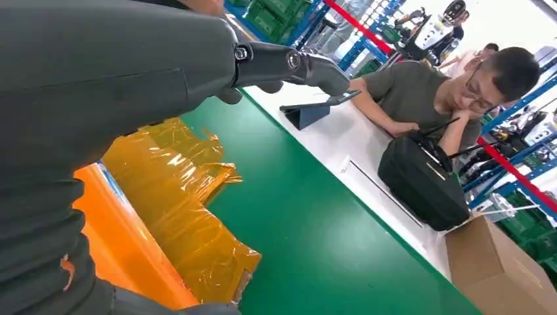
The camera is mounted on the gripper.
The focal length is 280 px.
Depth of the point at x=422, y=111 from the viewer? 113.1 cm.
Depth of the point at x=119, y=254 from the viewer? 22.6 cm.
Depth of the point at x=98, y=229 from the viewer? 22.8 cm.
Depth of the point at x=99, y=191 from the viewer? 24.0 cm.
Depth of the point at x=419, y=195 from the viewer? 76.4 cm.
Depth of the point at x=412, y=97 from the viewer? 115.6 cm.
